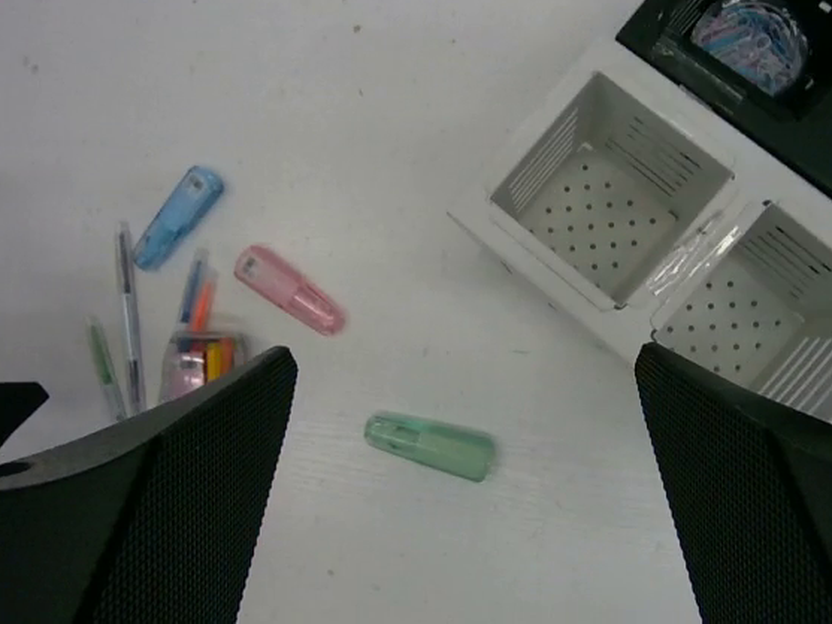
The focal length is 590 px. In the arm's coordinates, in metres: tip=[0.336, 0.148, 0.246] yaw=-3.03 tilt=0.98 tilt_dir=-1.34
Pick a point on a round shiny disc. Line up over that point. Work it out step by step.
Round shiny disc: at (747, 32)
Where the gripper would land: (532, 337)
Offset right in the image: about 0.118 m
Offset up in the image: about 0.159 m
Image right, in the arm's axes = (cos(yaw), sin(yaw)) = (cos(-3.03), sin(-3.03)) = (-0.994, -0.111)
Image up, in the arm's axes = (-sin(yaw), cos(yaw)) = (0.111, -0.994)
Move = offset right * image right + offset up * image up = 0.118 * (-0.994, -0.111) + 0.159 * (0.111, -0.994) = (-0.100, -0.171) m
New position = tip + move = (0.336, 0.148) + (-0.100, -0.171) = (0.236, -0.023) m
Distance to move = sqrt((-0.100)^2 + (-0.171)^2) = 0.198 m
Already lined up (within 0.02 m)? 0.198 >= 0.02, so no
